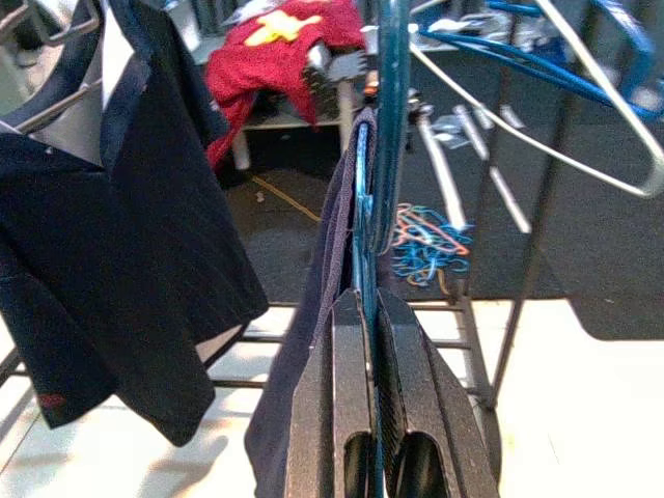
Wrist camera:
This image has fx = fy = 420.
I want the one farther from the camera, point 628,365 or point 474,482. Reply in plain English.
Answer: The more distant is point 628,365.
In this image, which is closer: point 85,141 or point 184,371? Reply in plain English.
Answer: Going with point 85,141.
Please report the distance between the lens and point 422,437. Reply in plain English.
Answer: About 6.7 centimeters.
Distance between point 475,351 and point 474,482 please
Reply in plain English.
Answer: approx 87.8 centimeters
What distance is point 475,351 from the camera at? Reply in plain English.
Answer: 88.0 centimeters from the camera.
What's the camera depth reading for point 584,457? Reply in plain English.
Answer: 85.1 centimeters.
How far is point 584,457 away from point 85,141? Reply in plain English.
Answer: I get 102.5 centimeters.
